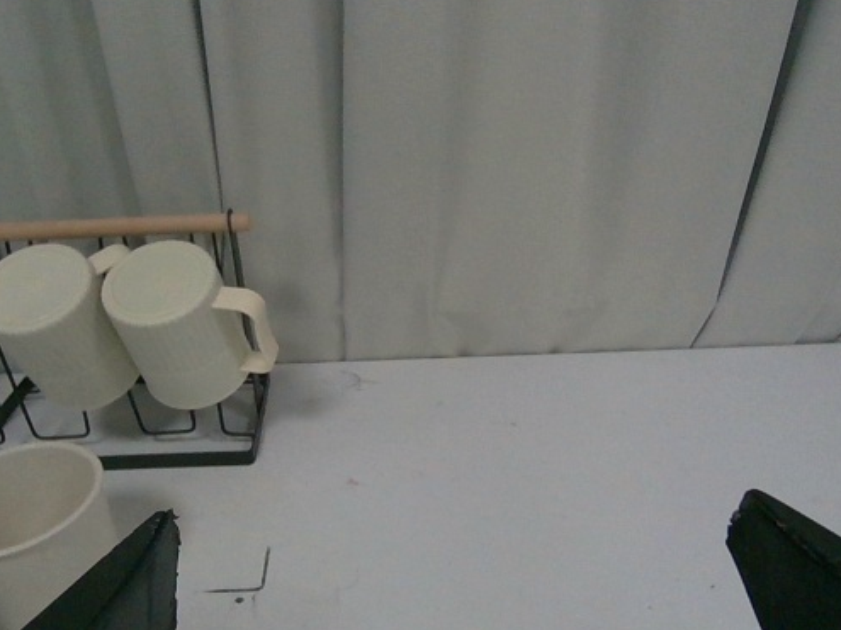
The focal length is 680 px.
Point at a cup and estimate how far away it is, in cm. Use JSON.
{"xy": [174, 313], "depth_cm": 41.6}
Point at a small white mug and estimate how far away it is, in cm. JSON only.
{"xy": [38, 299], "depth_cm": 42.2}
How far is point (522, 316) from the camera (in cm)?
62.1
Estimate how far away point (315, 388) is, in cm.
61.1
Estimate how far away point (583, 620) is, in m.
0.390
